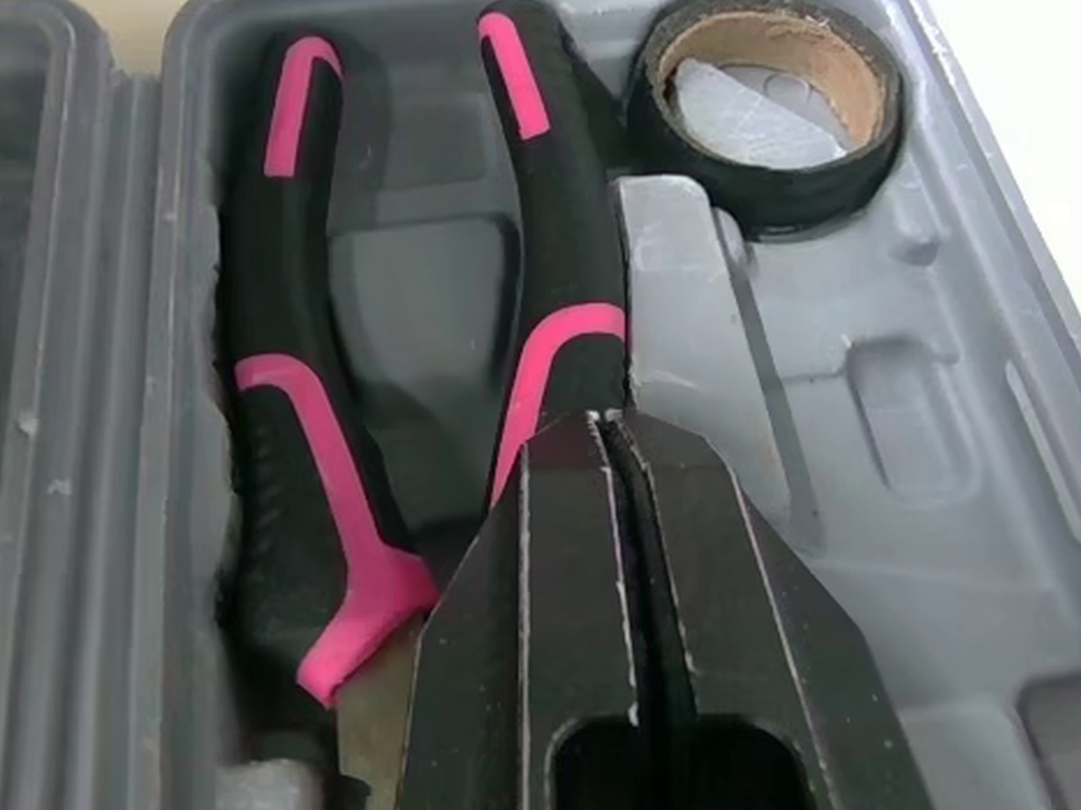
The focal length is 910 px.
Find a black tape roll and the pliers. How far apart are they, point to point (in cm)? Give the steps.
Black tape roll: pixel (815, 42), depth ≈ 13.7 cm
Pliers: pixel (332, 591), depth ≈ 10.1 cm
Difference in the image plane ≈ 10.1 cm
Depth difference = 13.7 − 10.1 = 3.6 cm
Distance = √(difference in the image plane² + depth difference²) = √(10.1² + 3.6²) = 10.7 cm
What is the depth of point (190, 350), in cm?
11.6
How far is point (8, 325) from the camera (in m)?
0.12
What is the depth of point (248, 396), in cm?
11.4
